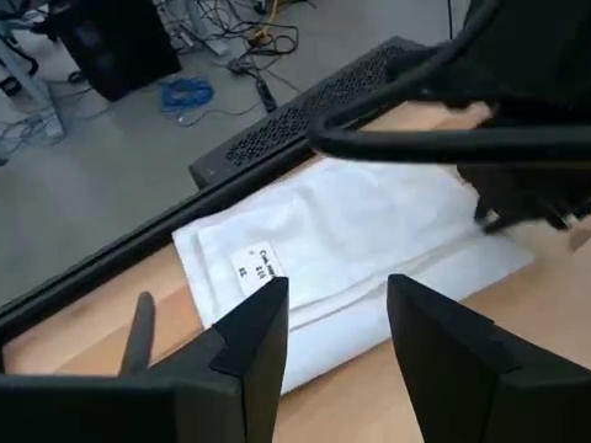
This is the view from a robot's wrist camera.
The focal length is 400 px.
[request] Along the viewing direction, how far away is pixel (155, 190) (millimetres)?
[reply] 1702
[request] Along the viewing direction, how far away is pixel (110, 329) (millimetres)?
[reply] 325
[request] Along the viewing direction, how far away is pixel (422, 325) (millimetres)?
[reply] 80
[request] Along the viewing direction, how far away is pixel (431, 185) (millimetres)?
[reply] 355
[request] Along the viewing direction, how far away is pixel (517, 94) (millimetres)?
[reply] 153
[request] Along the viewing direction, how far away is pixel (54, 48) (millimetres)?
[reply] 2825
